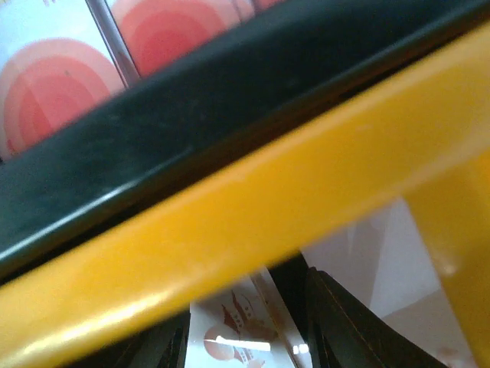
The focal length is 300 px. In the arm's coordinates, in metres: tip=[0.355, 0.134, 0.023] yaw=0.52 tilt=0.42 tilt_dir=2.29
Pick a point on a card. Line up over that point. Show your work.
Card: at (233, 326)
Going straight down, the gripper lands at: (249, 279)
Offset right in the picture ≈ -0.005 m
Offset up in the picture ≈ -0.018 m
Picture right, in the arm's axes = (cos(yaw), sin(yaw)) = (cos(0.52), sin(0.52)) = (0.868, 0.497)
Picture up, in the arm's axes = (-sin(yaw), cos(yaw)) = (-0.497, 0.868)
Move = offset right × picture right + offset up × picture up = -0.005 × (0.868, 0.497) + (-0.018) × (-0.497, 0.868) = (0.005, -0.018) m
New position = tip + move = (0.355, 0.134) + (0.005, -0.018) = (0.360, 0.116) m
Distance to move = √(0.005² + (-0.018)²) = 0.019 m
Already lined up (within 0.02 m)? 0.019 < 0.02, so yes
